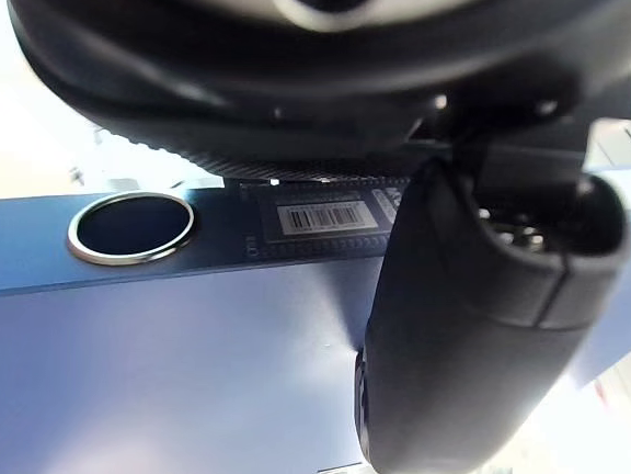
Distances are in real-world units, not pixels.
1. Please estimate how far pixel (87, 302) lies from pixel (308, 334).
5.4cm
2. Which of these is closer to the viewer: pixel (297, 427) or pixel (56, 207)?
pixel (56, 207)
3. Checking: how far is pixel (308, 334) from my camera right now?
9.4cm
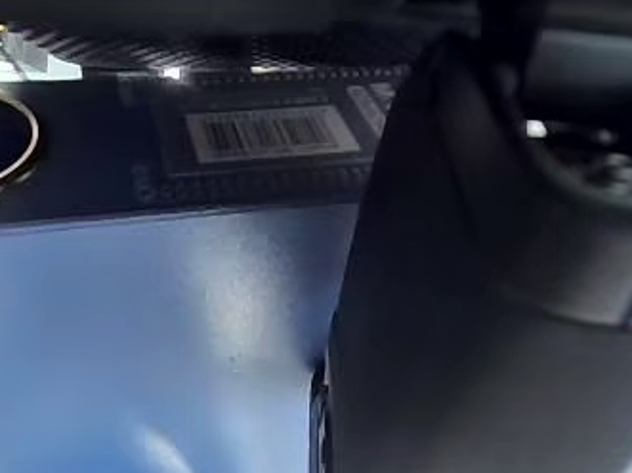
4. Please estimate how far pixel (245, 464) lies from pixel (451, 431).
7.6cm
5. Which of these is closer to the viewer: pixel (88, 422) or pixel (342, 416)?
pixel (342, 416)
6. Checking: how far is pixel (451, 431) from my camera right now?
5.9cm
